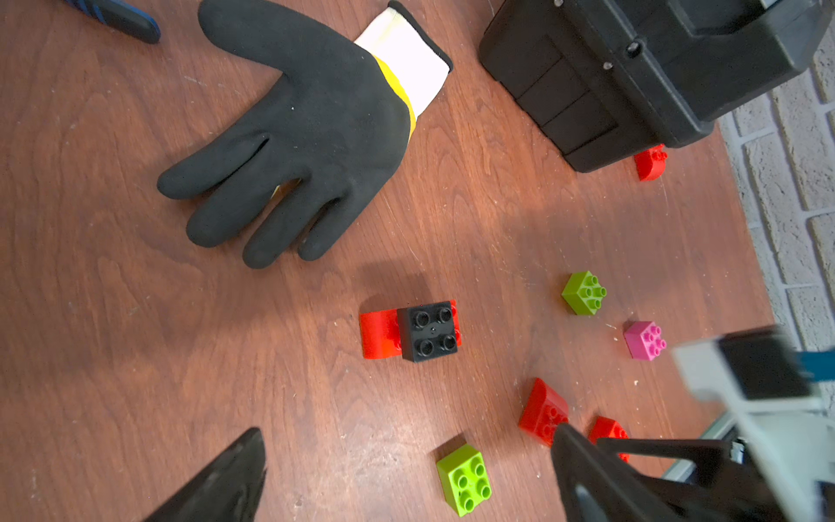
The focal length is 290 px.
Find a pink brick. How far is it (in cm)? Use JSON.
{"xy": [645, 341], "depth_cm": 33.6}
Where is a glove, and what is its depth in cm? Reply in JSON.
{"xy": [326, 133], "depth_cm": 21.9}
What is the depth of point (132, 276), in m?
0.172
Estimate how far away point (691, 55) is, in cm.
21.9
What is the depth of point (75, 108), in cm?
17.1
